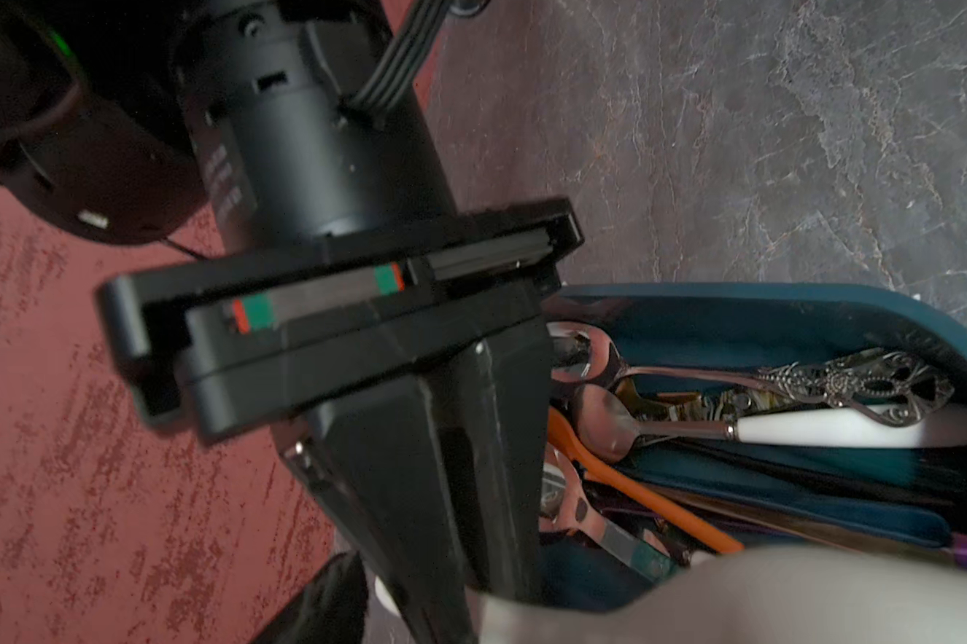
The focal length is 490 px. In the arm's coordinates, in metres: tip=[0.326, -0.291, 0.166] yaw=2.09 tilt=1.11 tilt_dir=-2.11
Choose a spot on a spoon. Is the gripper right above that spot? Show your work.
Spoon: at (823, 427)
Where the gripper would land: (817, 553)
Error right in the image ≈ 0.016 m
Error up in the image ≈ 0.040 m
Image right, in the arm's axes = (cos(yaw), sin(yaw)) = (cos(2.09), sin(2.09)) = (-0.496, 0.868)
Image up, in the arm's axes = (-sin(yaw), cos(yaw)) = (-0.868, -0.496)
Move = error right × image right + error up × image up = 0.016 × (-0.496, 0.868) + 0.040 × (-0.868, -0.496) = (-0.043, -0.006) m
Target = tip + move = (0.326, -0.291) + (-0.043, -0.006) = (0.283, -0.297) m
Distance to move = √((-0.043)² + (-0.006)²) = 0.043 m
Lined up (within 0.02 m)? 0.043 ≥ 0.02, so no
